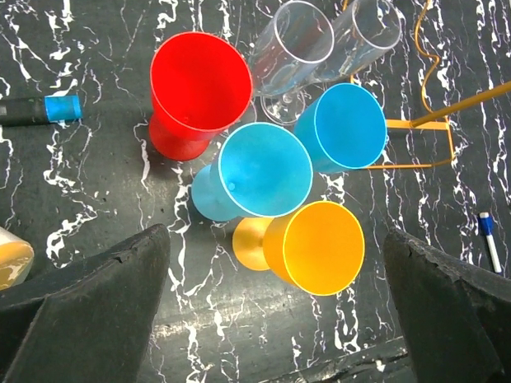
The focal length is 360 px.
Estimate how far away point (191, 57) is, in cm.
31.5
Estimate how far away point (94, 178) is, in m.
0.40
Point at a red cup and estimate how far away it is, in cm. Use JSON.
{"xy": [199, 72], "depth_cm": 33.3}
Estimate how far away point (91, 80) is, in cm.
40.9
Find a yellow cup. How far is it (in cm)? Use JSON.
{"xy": [306, 245], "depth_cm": 38.0}
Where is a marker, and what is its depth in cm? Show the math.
Pixel: (24, 111)
Edges: (19, 99), (21, 125)
Size in the image = √((21 − 19)² + (125 − 99)²) = 26 px
True size ≈ 2.7 cm
Depth = focal length × true size ÷ size in the image = 360 × 2.7 ÷ 26 = 37.4 cm
